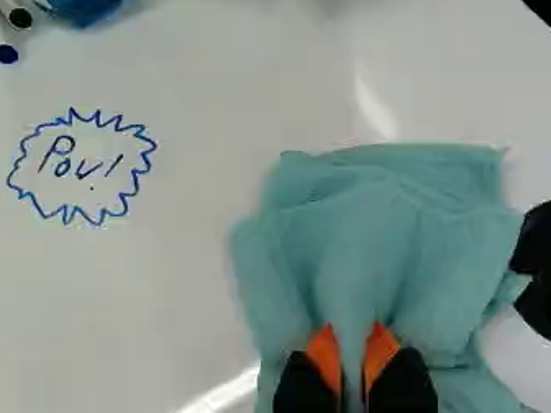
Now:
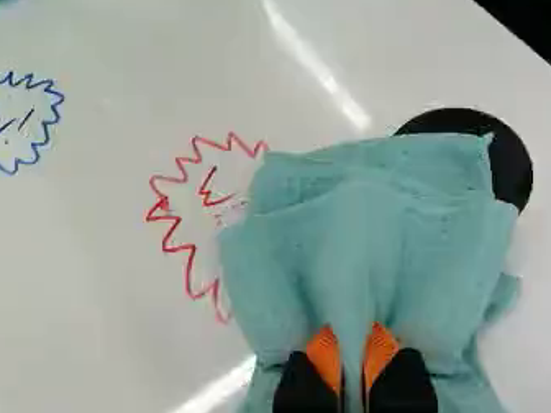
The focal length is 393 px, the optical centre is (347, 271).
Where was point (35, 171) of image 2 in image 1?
[122, 220]
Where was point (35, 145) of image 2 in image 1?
[123, 195]
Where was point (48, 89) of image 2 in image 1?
[138, 134]
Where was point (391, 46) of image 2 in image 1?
[512, 119]
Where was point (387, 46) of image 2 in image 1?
[509, 119]
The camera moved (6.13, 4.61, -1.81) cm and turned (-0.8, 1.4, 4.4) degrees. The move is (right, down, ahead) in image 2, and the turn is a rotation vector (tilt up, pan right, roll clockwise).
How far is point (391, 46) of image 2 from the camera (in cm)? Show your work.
Same point in image 1: (512, 119)
Lens distortion: small
Without the rotation = (512, 119) rotated by (0.8, -1.4, -4.4) degrees = (489, 102)
Shift in x = 489 - 391 = 98 px
Pixels from centre = 489 - 347 = 142 px
Depth = (focal length × move right - pixels from centre × move ahead) / shift = (393 × 6.13 - 142 × (-1.81)) / 98 = (2409.09 - (-257.02)) / 98 = 2666.11 / 98 = 27.2 cm
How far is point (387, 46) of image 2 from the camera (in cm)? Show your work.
Same point in image 1: (509, 119)
Lens distortion: small
Without the rotation = (509, 119) rotated by (0.8, -1.4, -4.4) degrees = (487, 103)
Shift in x = 487 - 387 = 100 px
Pixels from centre = 487 - 347 = 140 px
Depth = (focal length × move right - pixels from centre × move ahead) / shift = (393 × 6.13 - 140 × (-1.81)) / 100 = (2409.09 - (-253.4)) / 100 = 2662.49 / 100 = 26.6 cm
